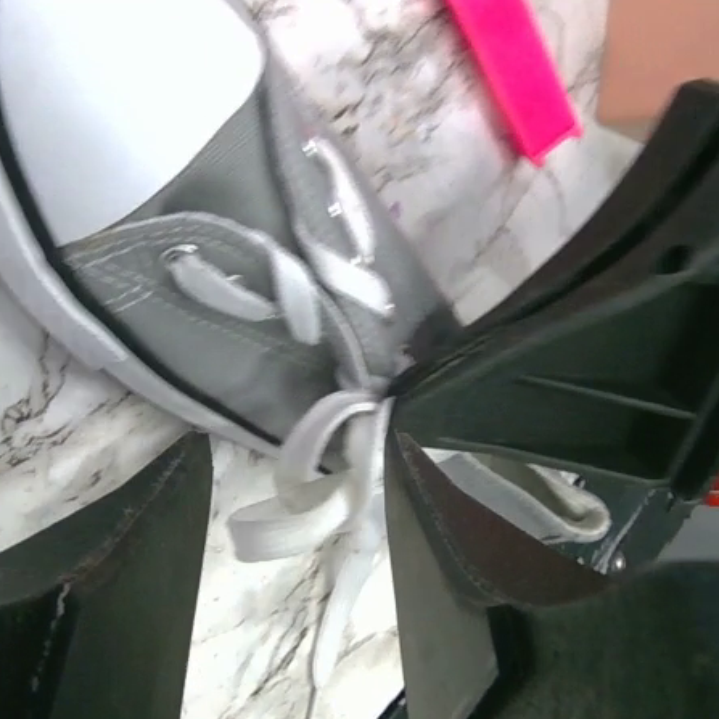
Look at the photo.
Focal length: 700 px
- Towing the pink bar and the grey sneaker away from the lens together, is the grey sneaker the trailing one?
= yes
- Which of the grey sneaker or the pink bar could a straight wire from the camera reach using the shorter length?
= the grey sneaker
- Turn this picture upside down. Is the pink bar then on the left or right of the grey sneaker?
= left
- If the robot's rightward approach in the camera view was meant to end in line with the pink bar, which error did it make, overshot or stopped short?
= stopped short
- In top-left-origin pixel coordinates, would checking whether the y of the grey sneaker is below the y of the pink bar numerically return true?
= no
